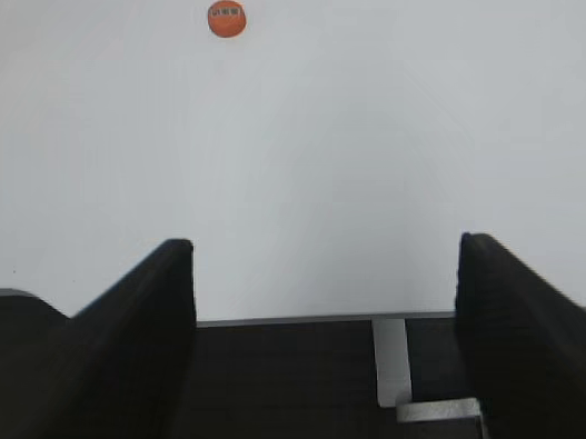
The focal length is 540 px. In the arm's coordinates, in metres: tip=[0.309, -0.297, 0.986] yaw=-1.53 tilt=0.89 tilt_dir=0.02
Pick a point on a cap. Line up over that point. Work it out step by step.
Cap: pixel (227, 17)
Where the gripper would land: (307, 415)
Gap right in the image ≈ -0.069 m
Gap up in the image ≈ 0.269 m
Image right, in the arm's axes = (cos(yaw), sin(yaw)) = (cos(-1.53), sin(-1.53)) = (0.041, -0.999)
Image up, in the arm's axes = (-sin(yaw), cos(yaw)) = (0.999, 0.041)
Move = gap right × image right + gap up × image up = -0.069 × (0.041, -0.999) + 0.269 × (0.999, 0.041) = (0.266, 0.080) m
New position = tip + move = (0.309, -0.297) + (0.266, 0.080) = (0.575, -0.217) m
Distance to move = √(0.266² + 0.080²) = 0.278 m
Lined up before moving (within 0.02 m)? 0.278 ≥ 0.02, so no
